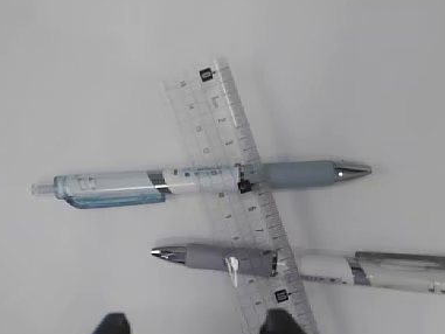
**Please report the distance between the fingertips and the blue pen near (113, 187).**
Approximately 0.141 meters

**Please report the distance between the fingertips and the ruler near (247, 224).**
Approximately 0.137 meters

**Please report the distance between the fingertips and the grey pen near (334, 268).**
Approximately 0.147 meters

